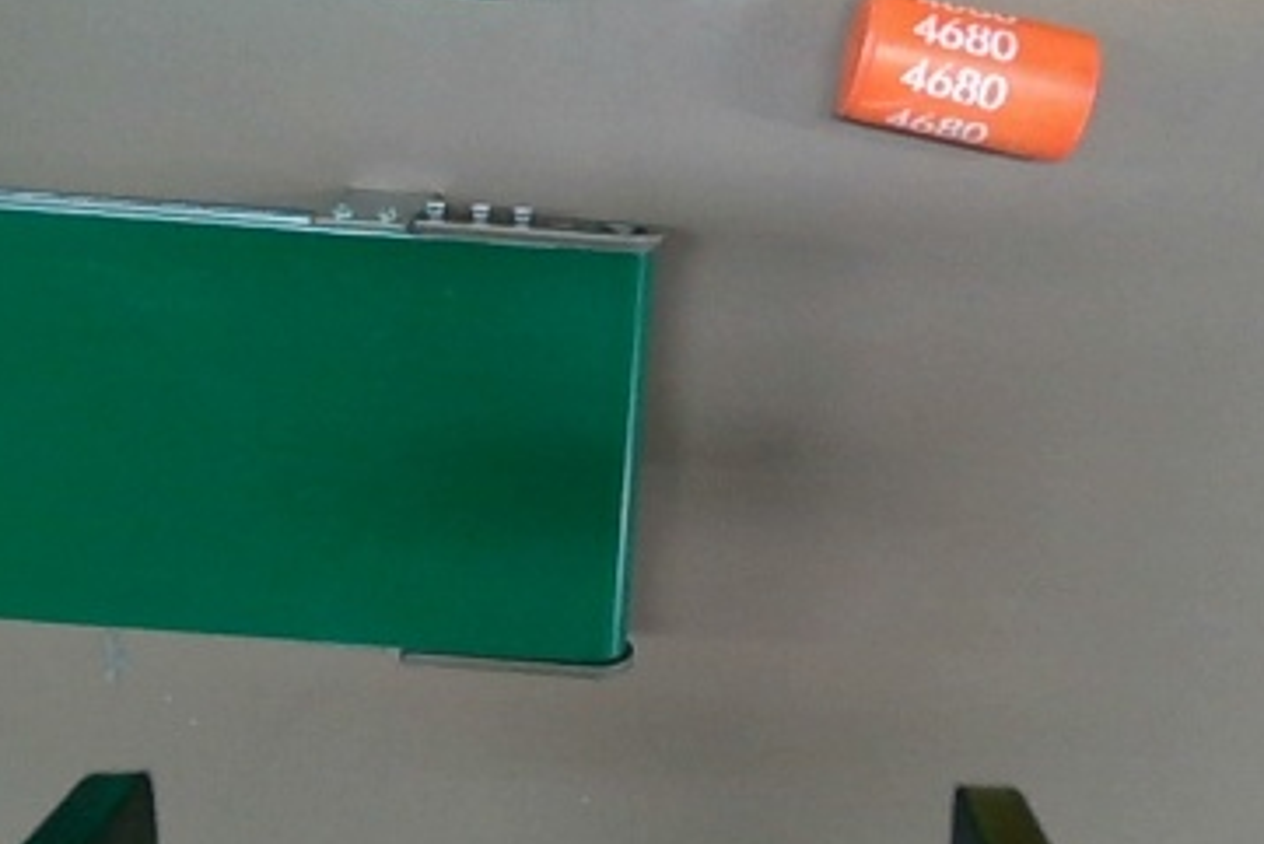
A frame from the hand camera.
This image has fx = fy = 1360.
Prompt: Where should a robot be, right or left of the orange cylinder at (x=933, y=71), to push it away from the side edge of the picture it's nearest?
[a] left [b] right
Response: [b] right

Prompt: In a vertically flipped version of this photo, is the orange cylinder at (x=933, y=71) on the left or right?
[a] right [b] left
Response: [a] right

